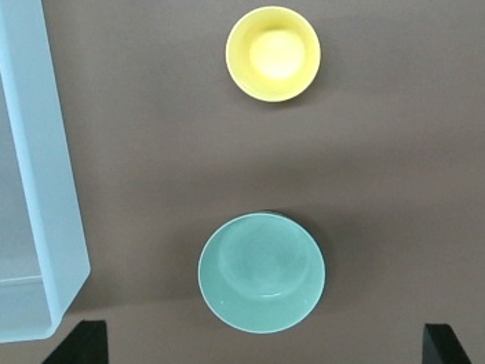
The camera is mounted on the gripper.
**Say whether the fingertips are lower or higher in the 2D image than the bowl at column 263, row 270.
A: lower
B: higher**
A

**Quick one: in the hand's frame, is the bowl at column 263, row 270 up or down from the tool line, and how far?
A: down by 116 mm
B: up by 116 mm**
A

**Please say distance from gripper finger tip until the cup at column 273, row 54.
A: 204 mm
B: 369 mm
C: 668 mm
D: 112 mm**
B

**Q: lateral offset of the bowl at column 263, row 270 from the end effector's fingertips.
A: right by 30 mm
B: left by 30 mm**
B

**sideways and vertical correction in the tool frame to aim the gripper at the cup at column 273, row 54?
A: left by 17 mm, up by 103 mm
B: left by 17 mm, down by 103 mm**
A

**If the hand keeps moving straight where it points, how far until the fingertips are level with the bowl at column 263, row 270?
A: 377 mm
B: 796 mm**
A

